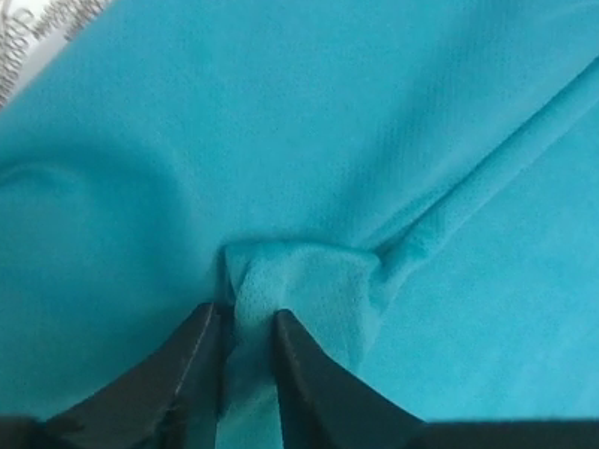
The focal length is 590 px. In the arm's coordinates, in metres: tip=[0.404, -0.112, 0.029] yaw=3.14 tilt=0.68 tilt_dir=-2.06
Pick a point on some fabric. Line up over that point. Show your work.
Fabric: pixel (426, 120)
Spot straight below the gripper: (244, 319)
Offset right in the picture ~ 0.055 m
Offset up in the picture ~ 0.048 m
Picture right, in the arm's axes = (cos(yaw), sin(yaw)) = (cos(3.14), sin(3.14)) = (-1.000, 0.002)
Picture up, in the arm's axes = (-sin(yaw), cos(yaw)) = (-0.002, -1.000)
Move = offset right * picture right + offset up * picture up = 0.055 * (-1.000, 0.002) + 0.048 * (-0.002, -1.000) = (-0.055, -0.048) m
New position = tip + move = (0.404, -0.112) + (-0.055, -0.048) = (0.349, -0.160) m
Length of the move = sqrt((-0.055)**2 + (-0.048)**2) = 0.073 m
Already lined up (within 0.02 m)? 0.073 >= 0.02, so no
